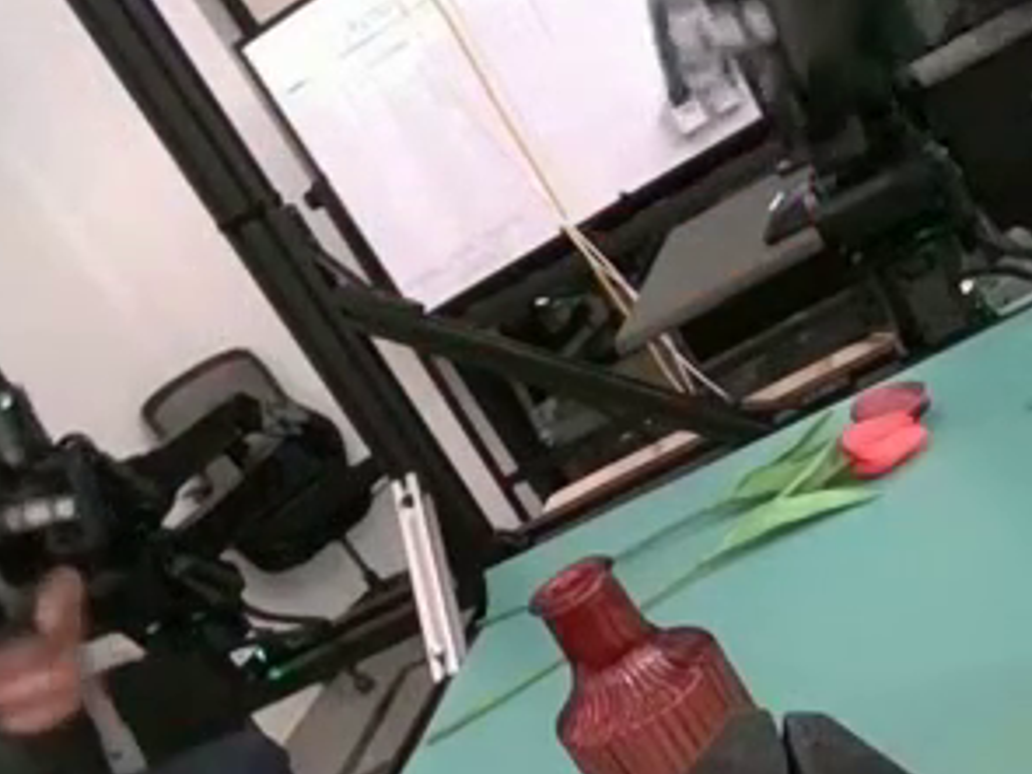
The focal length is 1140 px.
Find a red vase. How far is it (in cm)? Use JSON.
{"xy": [655, 698], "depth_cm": 33.8}
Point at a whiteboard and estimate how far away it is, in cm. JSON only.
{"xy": [362, 68], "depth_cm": 314.6}
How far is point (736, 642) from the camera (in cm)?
54.4
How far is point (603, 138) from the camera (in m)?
3.19
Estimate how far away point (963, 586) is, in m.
0.48
